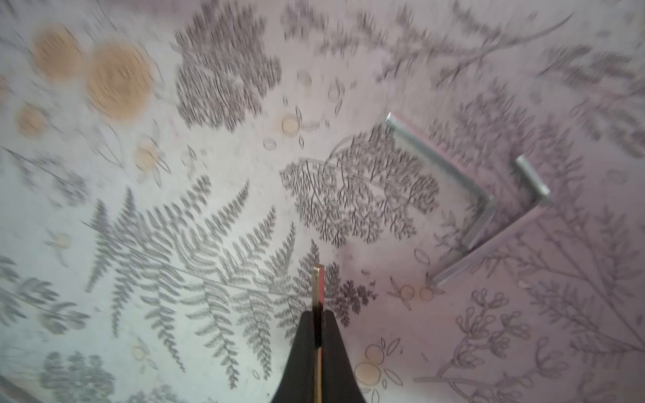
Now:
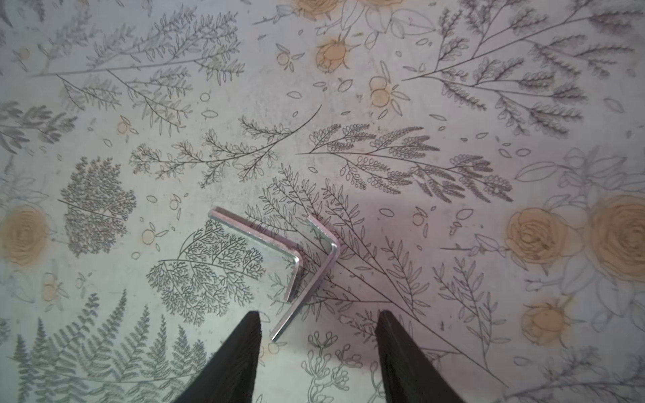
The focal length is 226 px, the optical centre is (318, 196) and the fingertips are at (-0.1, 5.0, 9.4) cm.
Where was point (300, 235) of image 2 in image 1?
[495, 176]
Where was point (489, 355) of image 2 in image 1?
out of view
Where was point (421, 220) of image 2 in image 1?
out of view
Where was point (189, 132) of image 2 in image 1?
[375, 2]
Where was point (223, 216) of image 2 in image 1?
[406, 127]
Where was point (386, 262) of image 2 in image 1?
[595, 234]
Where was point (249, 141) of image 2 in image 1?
[457, 36]
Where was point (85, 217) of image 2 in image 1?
[206, 78]
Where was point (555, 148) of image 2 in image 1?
out of view
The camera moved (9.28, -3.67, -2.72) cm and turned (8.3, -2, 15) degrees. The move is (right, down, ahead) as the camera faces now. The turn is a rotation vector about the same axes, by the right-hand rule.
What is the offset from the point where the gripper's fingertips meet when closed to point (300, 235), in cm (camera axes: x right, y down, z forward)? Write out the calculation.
In image 1: (495, 176)
Lens distortion: small
Without the rotation = (495, 176) rotated by (-8.3, 2, -15) degrees = (498, 162)
Shift in x = 498 − 300 = 198 px
Pixels from centre = 498 − 318 = 180 px
Depth = (focal length × move right − pixels from centre × move ahead) ÷ shift = (226 × 9.28 − 180 × (-2.72)) ÷ 198 = (2097.28 − (-489.6)) ÷ 198 = 2586.88 ÷ 198 = 13.1 cm
Right of the camera ≈ -1.1 cm
Down from the camera ≈ 2.1 cm
Offset = (right, down, depth) − fingertips = (-1.1, 2.1, 13.1) − (-0.1, 5.0, 9.4) = (-1.0, -2.9, 3.7) cm
Would closing now pinch that exact spot? no
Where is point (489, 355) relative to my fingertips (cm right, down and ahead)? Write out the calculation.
In image 1: out of view, so can't triangulate
Estimated depth ≈ 11.2 cm
Right of the camera ≈ 8.5 cm
Down from the camera ≈ 7.4 cm
Offset = (right, down, depth) − fingertips = (8.5, 7.4, 11.2) − (-0.1, 5.0, 9.4) = (8.6, 2.4, 1.8) cm
Would closing now pinch that exact spot? no
